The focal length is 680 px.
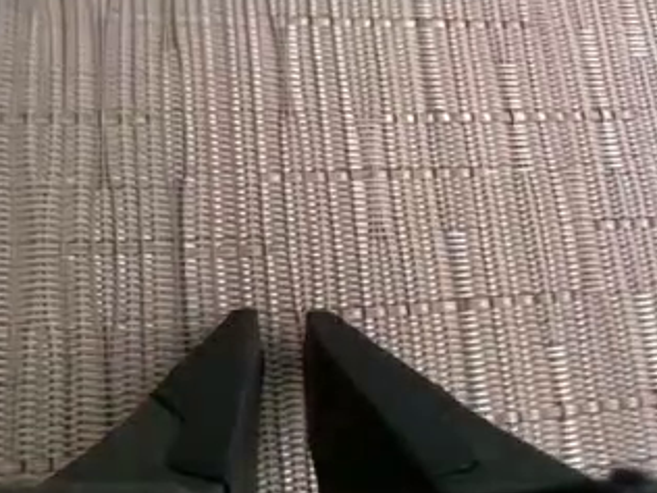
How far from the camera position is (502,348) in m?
0.111

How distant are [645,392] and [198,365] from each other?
0.076 m

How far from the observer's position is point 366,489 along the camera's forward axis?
2.89 inches

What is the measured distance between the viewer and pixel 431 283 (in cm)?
11.0

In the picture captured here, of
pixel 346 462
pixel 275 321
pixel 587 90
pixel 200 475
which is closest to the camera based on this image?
pixel 200 475

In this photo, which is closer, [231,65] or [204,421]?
[204,421]

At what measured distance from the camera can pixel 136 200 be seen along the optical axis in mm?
100

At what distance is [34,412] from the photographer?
89 mm

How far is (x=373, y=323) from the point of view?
10.6 centimetres

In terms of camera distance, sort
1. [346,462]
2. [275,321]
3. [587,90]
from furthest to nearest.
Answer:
[587,90], [275,321], [346,462]

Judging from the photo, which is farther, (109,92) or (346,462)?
(109,92)

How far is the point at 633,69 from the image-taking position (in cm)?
13.6

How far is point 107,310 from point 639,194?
0.095m

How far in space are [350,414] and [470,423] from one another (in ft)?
0.045

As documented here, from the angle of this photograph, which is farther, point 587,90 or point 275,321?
point 587,90

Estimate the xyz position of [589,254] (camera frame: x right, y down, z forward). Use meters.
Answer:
(0.043, 0.001, 0.120)

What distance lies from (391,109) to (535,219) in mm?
30

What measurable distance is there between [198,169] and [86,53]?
0.089 ft

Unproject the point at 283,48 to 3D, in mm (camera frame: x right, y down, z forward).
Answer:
(-8, -34, 115)

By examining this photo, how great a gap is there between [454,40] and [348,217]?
41 mm

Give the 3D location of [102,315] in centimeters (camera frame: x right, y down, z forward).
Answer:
(-3.3, 1.0, 9.4)

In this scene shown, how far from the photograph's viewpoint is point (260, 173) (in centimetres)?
10.7

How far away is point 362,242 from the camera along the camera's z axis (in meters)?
0.108
